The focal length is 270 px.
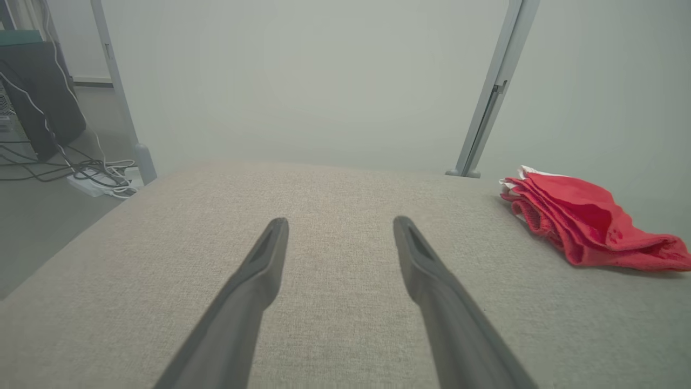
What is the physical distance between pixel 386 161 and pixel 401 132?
0.097 metres

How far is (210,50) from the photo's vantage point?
63.7 cm

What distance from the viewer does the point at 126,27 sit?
1.961 ft

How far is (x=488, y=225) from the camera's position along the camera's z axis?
0.322 meters

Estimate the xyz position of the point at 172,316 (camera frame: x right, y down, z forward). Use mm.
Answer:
(-127, 94, 194)

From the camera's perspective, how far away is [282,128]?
74.7 centimetres

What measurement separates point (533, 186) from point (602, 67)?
0.626m

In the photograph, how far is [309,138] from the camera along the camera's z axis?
76.0 cm

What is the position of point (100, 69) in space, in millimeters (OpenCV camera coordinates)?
(-2068, -1017, 2170)

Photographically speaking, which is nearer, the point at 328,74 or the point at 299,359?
the point at 299,359

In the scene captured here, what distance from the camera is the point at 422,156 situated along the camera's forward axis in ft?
2.602

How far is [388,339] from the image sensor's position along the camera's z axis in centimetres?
19.1

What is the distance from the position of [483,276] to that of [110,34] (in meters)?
0.895

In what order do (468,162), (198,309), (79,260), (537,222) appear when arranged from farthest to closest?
(468,162) → (537,222) → (79,260) → (198,309)

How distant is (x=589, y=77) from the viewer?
670 mm

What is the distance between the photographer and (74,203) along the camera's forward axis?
0.939 metres

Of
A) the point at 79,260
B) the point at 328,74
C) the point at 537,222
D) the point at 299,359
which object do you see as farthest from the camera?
the point at 328,74

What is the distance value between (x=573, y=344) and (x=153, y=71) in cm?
90.4

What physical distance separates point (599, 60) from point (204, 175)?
94.8 cm

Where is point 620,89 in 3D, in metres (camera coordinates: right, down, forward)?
(0.745, -0.269, 0.680)

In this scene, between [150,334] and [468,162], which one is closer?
[150,334]

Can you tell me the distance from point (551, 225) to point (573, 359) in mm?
150
